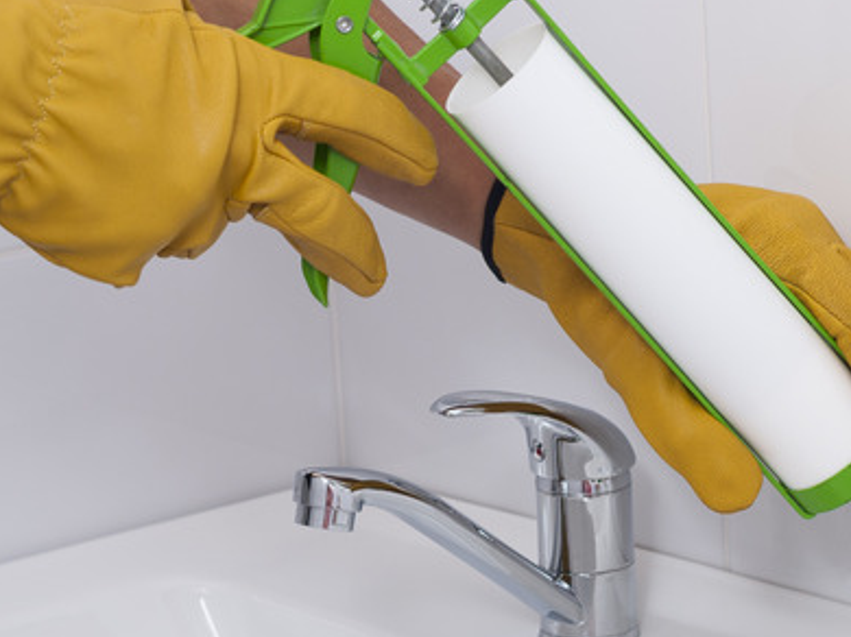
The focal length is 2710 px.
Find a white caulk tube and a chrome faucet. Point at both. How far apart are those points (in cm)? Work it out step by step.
White caulk tube: at (692, 293), depth ≈ 95.5 cm
Chrome faucet: at (564, 518), depth ≈ 110.7 cm
Offset in the image plane ≈ 10.3 cm
Depth offset = 110.7 - 95.5 = 15.2 cm
Total distance = √(offset in the image plane² + depth offset²) = √(10.3² + 15.2²) = 18.4 cm
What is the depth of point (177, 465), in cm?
132.0
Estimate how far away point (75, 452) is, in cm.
128.4
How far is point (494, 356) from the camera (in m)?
1.251
